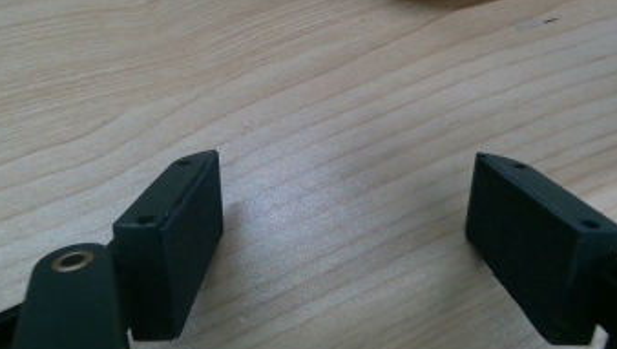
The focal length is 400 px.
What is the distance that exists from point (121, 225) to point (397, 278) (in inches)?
2.65

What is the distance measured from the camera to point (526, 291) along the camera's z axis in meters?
0.072

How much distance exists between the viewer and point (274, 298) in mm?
100

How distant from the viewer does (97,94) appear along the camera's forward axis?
127 mm

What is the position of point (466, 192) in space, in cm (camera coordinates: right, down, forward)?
(4.5, 0.5, 11.3)

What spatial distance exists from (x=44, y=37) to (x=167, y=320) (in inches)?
4.86

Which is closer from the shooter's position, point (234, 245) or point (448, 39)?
point (234, 245)

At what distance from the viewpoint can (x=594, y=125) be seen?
0.404ft

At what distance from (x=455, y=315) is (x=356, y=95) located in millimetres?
70

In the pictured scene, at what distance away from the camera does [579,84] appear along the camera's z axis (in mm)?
130

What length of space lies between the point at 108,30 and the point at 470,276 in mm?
143

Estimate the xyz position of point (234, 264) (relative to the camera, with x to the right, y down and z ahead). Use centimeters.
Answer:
(-1.9, 2.3, 10.4)

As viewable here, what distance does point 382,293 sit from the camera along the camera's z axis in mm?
101

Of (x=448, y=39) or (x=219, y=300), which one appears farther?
(x=448, y=39)

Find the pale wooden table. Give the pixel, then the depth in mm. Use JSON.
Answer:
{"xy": [104, 75], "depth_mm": 131}

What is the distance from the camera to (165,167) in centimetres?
11.6

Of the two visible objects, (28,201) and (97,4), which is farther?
(97,4)

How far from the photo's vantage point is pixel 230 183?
11.4 centimetres
